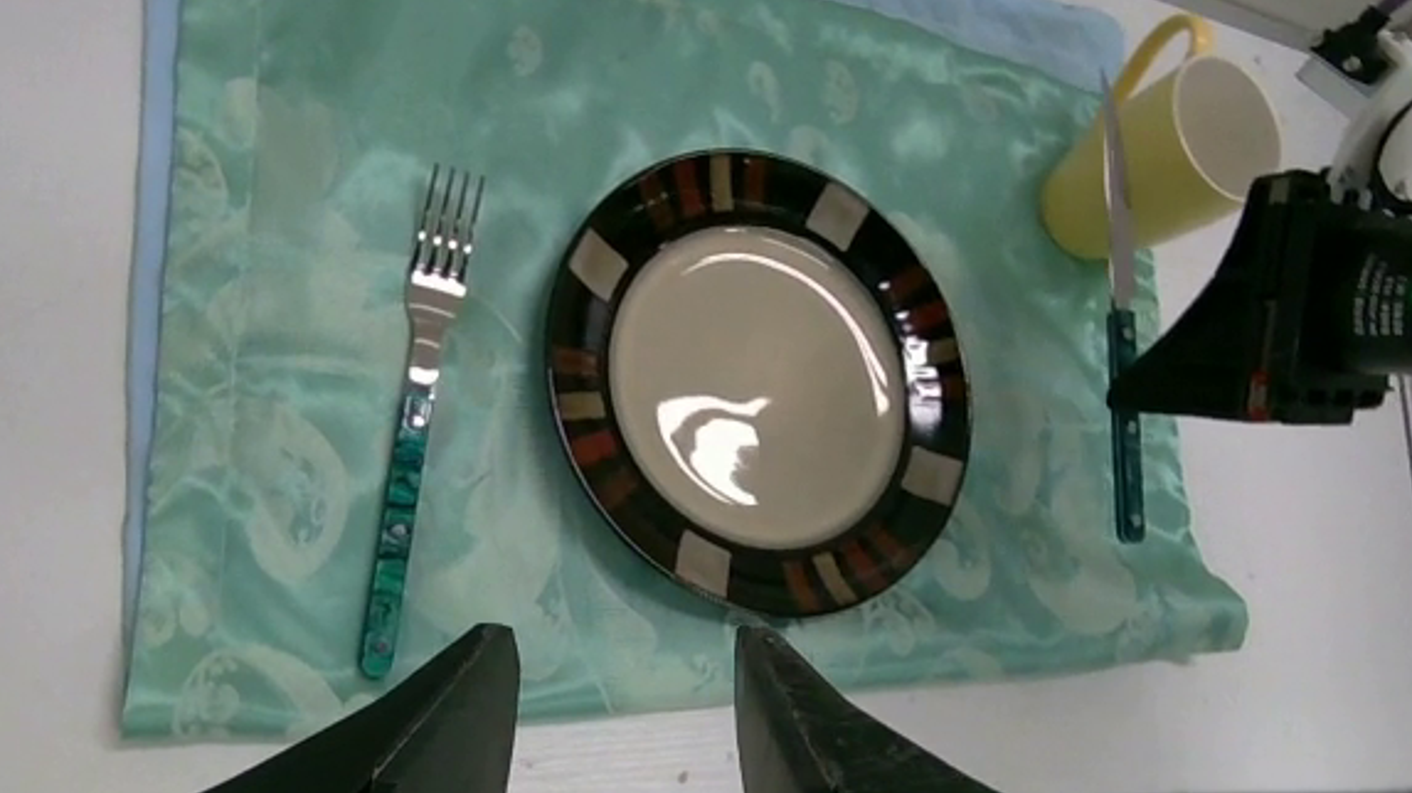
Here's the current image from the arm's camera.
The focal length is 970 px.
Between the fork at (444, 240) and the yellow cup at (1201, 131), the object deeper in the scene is the yellow cup.
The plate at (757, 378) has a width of 221 millimeters.
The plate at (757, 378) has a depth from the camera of 461 millimeters.
